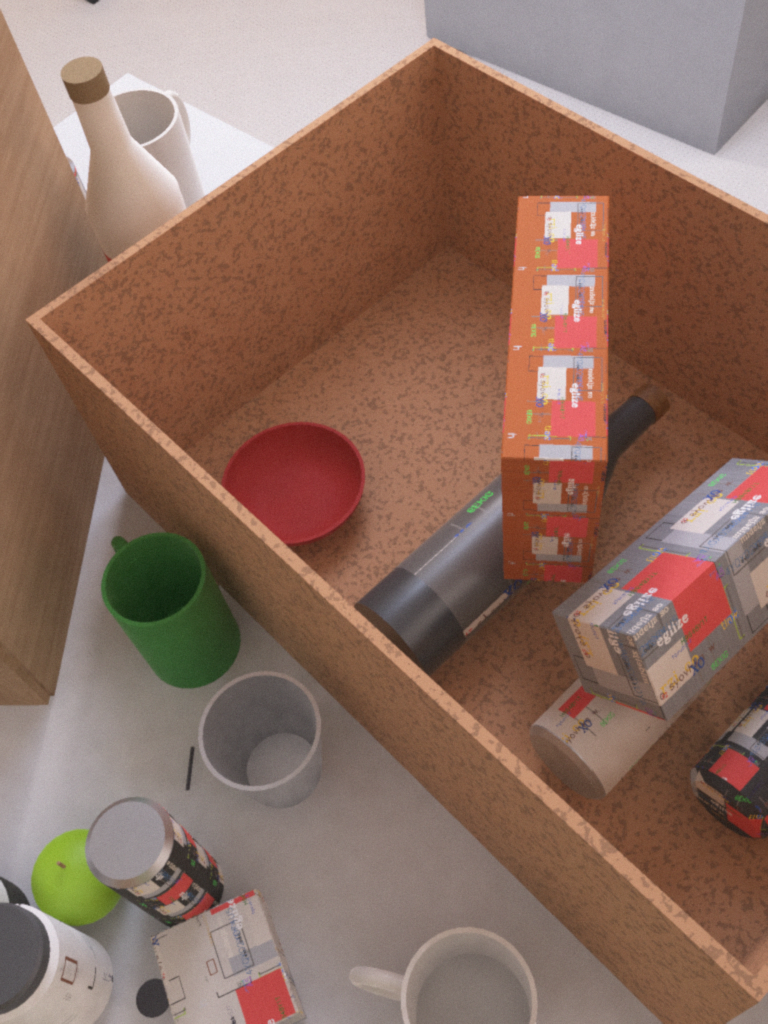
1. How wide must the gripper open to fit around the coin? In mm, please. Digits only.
20
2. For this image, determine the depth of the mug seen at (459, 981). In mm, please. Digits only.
666
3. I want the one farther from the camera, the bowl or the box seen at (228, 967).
bowl
